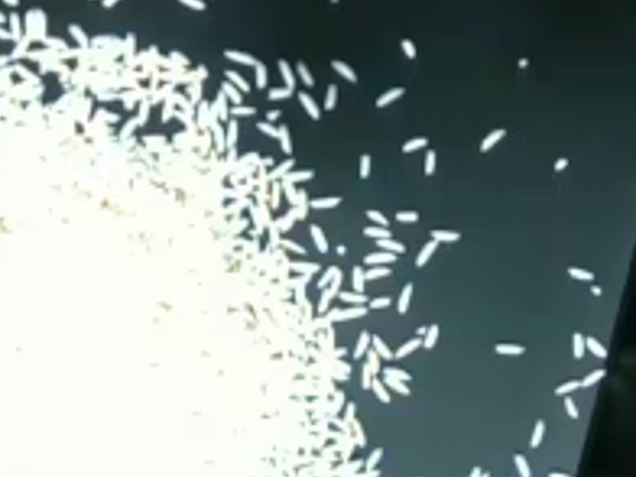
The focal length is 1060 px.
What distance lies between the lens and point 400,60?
241mm

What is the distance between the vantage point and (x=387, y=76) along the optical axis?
24.2cm

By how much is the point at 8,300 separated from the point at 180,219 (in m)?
0.043

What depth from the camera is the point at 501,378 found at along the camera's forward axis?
24.8 centimetres

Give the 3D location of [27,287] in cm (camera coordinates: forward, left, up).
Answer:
(24.5, 6.6, -1.1)

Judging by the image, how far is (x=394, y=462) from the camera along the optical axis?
25.0cm

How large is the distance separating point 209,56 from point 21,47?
0.138ft

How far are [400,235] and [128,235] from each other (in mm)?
62

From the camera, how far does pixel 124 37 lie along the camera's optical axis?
0.241 m

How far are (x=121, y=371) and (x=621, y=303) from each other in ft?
0.388

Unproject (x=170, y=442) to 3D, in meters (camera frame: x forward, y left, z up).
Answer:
(0.248, 0.034, -0.048)

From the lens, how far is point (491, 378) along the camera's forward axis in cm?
24.8

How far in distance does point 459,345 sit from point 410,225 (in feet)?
0.101

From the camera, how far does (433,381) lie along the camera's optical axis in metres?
0.248

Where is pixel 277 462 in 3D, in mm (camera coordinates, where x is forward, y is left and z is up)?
(249, 9, -53)

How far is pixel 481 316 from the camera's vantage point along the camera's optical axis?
247mm

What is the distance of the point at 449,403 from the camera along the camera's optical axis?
24.8 cm
